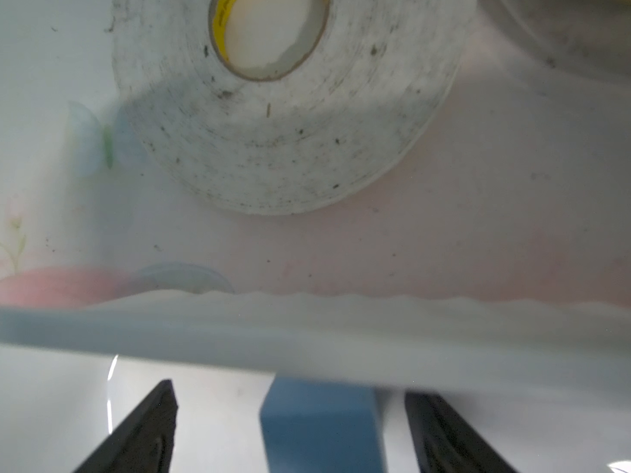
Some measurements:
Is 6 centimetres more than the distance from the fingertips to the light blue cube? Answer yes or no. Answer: Yes
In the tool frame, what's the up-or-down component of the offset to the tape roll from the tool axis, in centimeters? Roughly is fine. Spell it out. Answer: Up by eight centimetres
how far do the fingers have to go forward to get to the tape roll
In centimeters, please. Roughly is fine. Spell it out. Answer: Five centimetres
